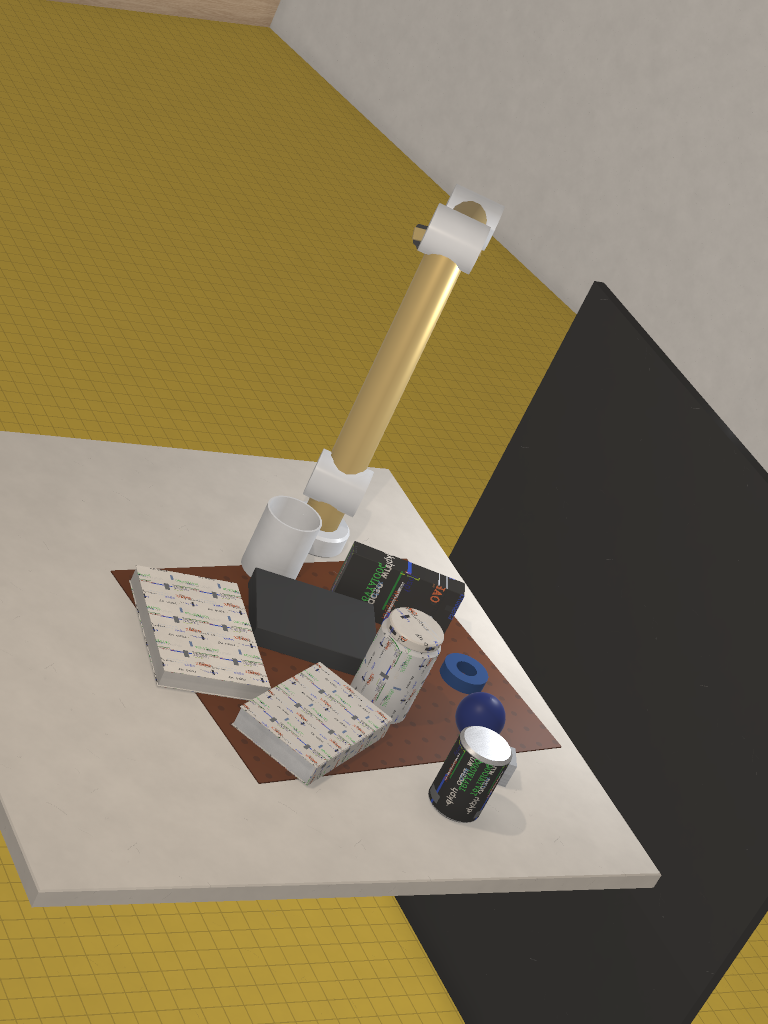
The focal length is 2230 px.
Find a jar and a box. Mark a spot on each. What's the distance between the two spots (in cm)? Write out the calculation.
Jar: pixel (399, 661), depth ≈ 294.9 cm
Box: pixel (397, 585), depth ≈ 317.4 cm
Difference across the image ≈ 9.3 cm
Depth difference = 317.4 − 294.9 = 22.5 cm
Straight-line distance = √(difference across the image² + depth difference²) = √(9.3² + 22.5²) = 24.3 cm
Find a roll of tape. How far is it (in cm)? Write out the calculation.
Position in the image: (467, 667)
Edges: (443, 663), (484, 684)
Size in pixels = √((484 − 443)² + (684 − 663)²) = 46 px
Physical size ≈ 6.5 cm
Distance from the camera = focal length × physical size / size in pixels = 2230 × 6.5 / 46 = 315.1 cm
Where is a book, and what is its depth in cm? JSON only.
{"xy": [198, 634], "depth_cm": 295.7}
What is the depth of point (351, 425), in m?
3.23
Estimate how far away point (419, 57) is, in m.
6.70
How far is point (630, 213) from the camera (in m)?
6.14
